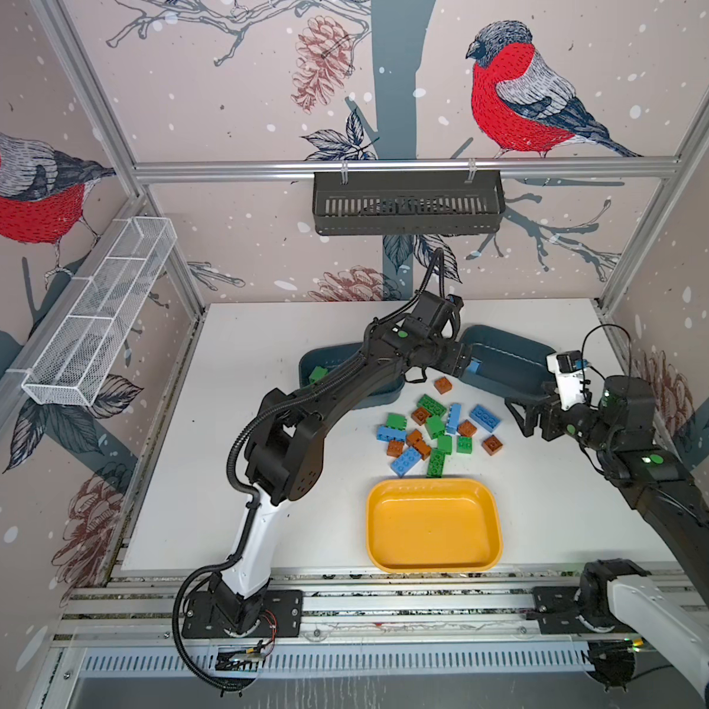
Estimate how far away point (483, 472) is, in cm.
91.9
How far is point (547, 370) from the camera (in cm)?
72.1
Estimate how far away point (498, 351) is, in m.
1.135
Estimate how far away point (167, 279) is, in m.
1.158
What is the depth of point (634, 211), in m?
1.075
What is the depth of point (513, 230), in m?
1.108
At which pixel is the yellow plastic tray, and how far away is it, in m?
(415, 524), 0.845 m
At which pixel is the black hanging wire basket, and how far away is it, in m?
(376, 202), 1.102 m
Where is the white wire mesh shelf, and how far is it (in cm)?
(77, 356), 73.2 cm
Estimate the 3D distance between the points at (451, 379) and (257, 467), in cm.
60.9
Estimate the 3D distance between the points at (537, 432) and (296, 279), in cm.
79.4
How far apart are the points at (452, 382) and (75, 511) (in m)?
0.821
